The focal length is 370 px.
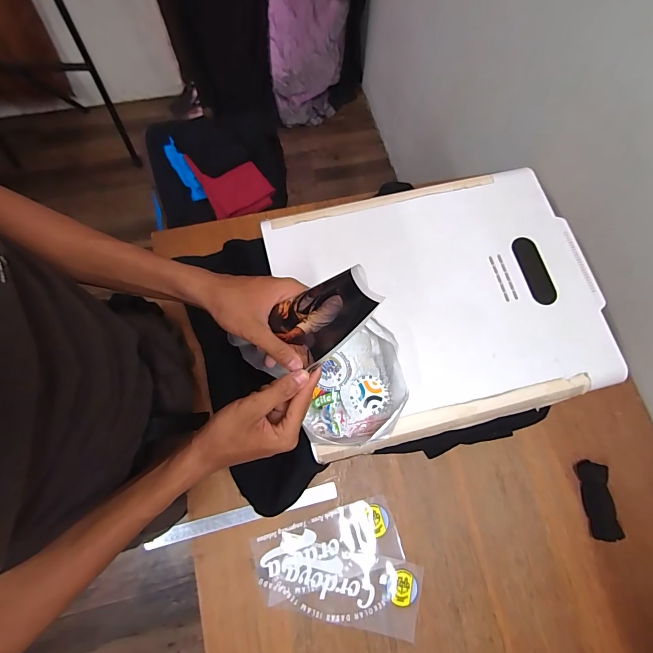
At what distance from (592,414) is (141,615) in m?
1.505

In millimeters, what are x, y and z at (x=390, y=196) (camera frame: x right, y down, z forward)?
(114, -229, 645)

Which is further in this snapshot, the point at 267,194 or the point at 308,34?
the point at 308,34

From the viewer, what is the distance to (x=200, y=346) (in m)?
0.743

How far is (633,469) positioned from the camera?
709mm

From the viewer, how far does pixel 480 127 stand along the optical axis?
1710 millimetres

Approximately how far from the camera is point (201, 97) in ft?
6.105

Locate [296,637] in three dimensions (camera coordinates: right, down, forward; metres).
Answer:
(-0.048, 0.501, 0.589)

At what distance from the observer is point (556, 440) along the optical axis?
702mm

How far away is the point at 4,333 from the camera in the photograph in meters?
0.225

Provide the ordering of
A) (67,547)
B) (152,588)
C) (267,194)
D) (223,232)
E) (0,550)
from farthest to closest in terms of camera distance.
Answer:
(152,588) → (267,194) → (223,232) → (67,547) → (0,550)

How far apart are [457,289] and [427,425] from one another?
0.749ft

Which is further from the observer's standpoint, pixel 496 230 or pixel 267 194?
pixel 267 194

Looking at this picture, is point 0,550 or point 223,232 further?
point 223,232

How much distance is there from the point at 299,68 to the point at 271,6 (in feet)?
0.869

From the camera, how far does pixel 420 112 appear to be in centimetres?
183.6

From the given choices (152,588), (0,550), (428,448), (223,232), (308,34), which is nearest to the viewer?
(0,550)

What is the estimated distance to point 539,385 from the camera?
552mm

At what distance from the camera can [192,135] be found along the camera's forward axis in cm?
108.4

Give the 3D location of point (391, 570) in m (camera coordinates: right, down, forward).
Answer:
(0.112, 0.418, 0.627)

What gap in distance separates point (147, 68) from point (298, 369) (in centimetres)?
201.4

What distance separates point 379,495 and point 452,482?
138mm

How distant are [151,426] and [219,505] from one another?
29.7 cm
